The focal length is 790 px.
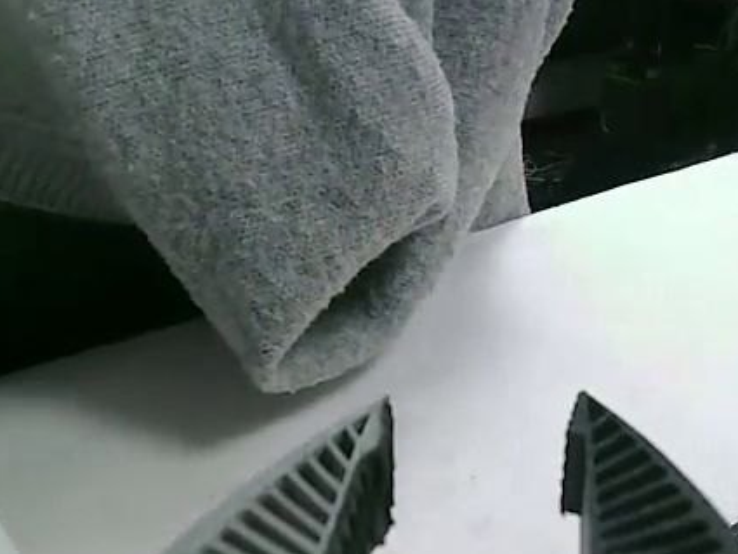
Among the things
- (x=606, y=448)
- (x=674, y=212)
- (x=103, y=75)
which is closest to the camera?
(x=606, y=448)

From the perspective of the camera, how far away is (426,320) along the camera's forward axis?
14.13 inches

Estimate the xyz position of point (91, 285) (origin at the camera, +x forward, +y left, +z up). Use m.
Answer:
(0.398, 0.136, -0.004)

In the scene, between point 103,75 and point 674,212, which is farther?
point 674,212

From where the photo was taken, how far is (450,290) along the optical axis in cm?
37.6

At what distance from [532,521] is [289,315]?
4.60 inches

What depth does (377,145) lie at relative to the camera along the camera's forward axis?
11.95 inches

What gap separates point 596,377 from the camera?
32.8cm

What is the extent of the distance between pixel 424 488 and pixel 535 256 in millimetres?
156

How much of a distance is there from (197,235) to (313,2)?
9.7cm

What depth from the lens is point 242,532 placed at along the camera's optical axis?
9.9 centimetres

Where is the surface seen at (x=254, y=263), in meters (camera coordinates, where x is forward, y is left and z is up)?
(0.303, 0.043, 0.005)

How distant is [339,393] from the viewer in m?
0.326

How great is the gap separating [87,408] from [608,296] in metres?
0.236

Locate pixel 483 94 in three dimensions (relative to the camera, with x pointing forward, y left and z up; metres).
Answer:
(0.351, -0.052, 0.082)

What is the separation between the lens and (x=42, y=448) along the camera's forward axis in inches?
12.15

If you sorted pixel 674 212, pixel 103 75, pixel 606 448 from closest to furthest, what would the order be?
pixel 606 448 < pixel 103 75 < pixel 674 212

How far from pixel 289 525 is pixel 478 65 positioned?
28.4cm

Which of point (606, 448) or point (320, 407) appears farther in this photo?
point (320, 407)

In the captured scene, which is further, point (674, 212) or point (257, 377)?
point (674, 212)

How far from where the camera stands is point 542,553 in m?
0.263

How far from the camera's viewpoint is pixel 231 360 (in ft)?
1.139

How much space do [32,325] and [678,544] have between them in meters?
0.372
